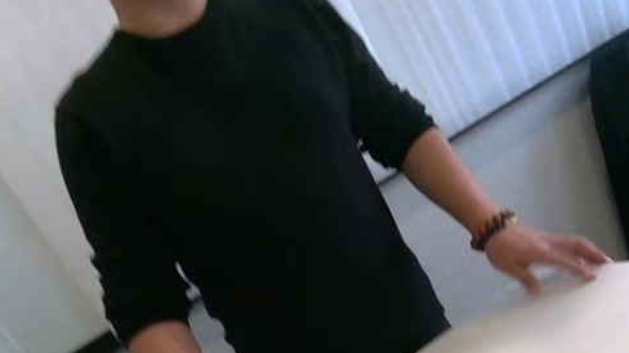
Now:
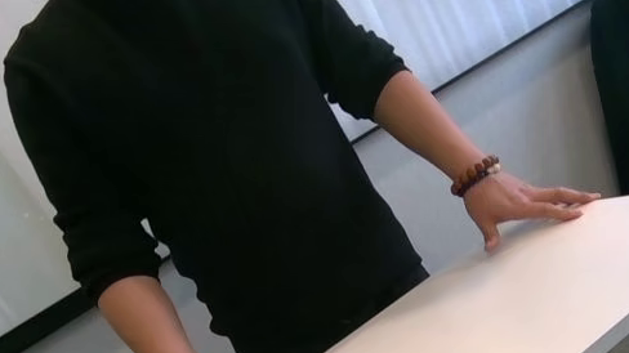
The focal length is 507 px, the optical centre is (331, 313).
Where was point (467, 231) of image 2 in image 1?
[474, 278]
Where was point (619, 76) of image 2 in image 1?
[619, 128]
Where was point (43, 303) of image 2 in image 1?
out of view
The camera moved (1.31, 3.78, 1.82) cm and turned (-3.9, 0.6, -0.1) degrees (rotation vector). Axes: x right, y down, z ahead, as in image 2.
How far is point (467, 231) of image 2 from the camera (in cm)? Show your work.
In image 1: (474, 278)
Lens distortion: small
Without the rotation = (474, 278) rotated by (3.9, -0.6, 0.1) degrees = (469, 244)
Shift in y = 244 − 231 = 13 px
Pixels from centre = 244 − 313 = -69 px
Depth = (focal length × move down − pixels from centre × move ahead) / shift = (507 × 3.78 − (-69) × 1.82) / 13 = (1916.46 − (-125.58)) / 13 = 2042.04 / 13 = 157.1 cm
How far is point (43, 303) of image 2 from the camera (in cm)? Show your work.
In image 1: out of view, so can't triangulate
Estimated depth ≈ 121.0 cm
